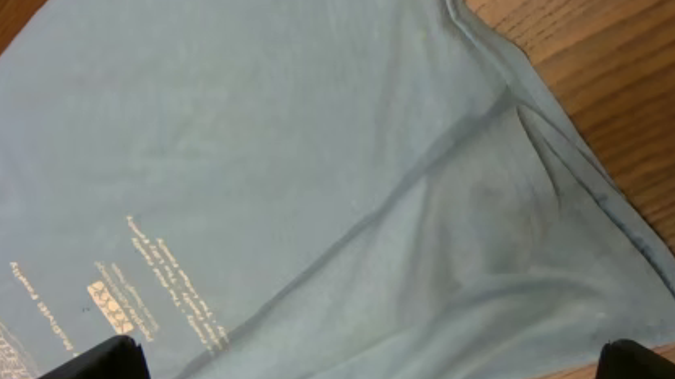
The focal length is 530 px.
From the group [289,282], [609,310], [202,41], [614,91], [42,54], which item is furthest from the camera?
[42,54]

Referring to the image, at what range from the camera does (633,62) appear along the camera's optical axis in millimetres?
215

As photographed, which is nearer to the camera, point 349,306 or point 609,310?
point 609,310

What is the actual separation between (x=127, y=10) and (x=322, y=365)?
0.774 feet

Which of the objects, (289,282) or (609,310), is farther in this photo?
(289,282)

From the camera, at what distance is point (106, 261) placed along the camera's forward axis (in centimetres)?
36.4

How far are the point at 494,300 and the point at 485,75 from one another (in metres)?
0.11

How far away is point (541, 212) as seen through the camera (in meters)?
0.25

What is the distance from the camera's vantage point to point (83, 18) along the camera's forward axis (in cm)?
31.6

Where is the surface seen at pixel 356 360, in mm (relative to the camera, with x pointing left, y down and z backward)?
(-12, 100, -310)

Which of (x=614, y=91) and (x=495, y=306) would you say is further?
(x=495, y=306)

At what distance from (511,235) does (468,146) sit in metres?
0.05

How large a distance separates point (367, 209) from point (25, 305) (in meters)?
0.29

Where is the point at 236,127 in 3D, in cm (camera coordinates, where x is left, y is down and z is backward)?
(5.6, -3.5, -29.7)

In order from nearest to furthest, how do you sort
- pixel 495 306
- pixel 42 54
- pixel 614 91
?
pixel 614 91 → pixel 495 306 → pixel 42 54

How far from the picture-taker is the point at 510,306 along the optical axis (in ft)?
0.87

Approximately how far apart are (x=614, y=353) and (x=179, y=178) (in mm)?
276

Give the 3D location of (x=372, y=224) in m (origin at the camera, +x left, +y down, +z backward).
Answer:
(-0.019, 0.018, -0.282)

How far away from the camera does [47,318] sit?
1.321ft

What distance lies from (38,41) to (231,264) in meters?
0.18

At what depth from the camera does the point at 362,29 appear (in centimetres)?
25.5

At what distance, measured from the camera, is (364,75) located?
10.29 inches

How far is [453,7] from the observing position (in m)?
0.23
